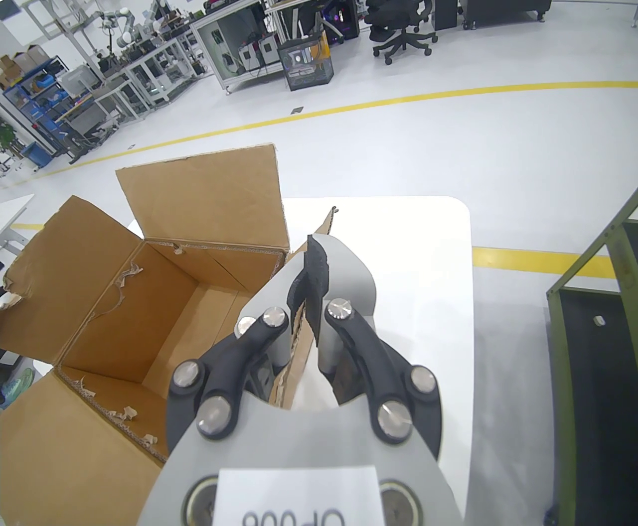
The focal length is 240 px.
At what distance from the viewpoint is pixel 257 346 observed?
0.077m

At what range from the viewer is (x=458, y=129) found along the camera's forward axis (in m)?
1.489

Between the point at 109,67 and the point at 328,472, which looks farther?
the point at 109,67

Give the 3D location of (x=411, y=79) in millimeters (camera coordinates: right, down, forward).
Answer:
(878, -1530, 2018)

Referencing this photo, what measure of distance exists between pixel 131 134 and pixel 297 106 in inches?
118.37

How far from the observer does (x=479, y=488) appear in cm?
60.4

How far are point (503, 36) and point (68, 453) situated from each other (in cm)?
358.8

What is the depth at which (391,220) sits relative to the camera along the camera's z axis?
0.462m

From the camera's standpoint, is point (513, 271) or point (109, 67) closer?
point (513, 271)

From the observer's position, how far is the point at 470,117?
4.968 feet

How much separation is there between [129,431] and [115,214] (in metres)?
2.636

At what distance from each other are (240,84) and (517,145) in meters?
3.487

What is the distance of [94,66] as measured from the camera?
367.0cm

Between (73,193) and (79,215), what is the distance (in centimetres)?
387.9

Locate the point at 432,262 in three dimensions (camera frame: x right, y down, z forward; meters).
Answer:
(0.200, 0.014, 0.390)

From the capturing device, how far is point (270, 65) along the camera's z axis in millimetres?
2837

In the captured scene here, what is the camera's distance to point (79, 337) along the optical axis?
1.119 ft

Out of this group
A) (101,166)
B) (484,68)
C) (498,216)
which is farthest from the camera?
(101,166)

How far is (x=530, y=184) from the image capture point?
1107 mm

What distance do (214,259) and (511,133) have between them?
179.9cm

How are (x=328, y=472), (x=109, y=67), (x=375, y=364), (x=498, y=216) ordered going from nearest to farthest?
(x=328, y=472) < (x=375, y=364) < (x=498, y=216) < (x=109, y=67)

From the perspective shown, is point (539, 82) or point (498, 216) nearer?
point (498, 216)

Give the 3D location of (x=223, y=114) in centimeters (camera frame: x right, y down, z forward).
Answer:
(-107.2, -167.4, 283.1)
